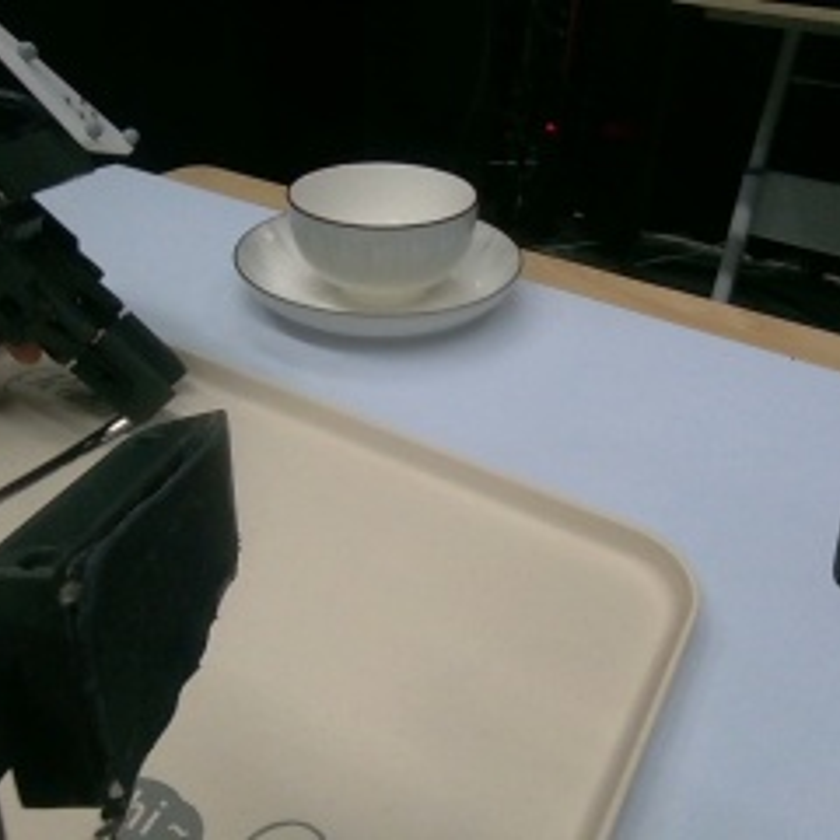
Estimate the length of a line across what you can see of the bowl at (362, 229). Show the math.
Actual size ≈ 10.1 cm
Edges: (292, 232), (470, 232)
Apparent size = 470 − 292 = 178 px
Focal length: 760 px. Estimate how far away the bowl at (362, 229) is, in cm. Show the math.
Depth = focal length × actual size ÷ apparent size = 760 × 10.1 ÷ 178 = 43.1 cm
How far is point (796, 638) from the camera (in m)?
0.28
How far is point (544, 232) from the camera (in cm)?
217.3
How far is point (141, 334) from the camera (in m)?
0.36
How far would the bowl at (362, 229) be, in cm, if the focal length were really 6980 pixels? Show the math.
Depth = focal length × actual size ÷ apparent size = 6980 × 10.1 ÷ 178 = 396.1 cm
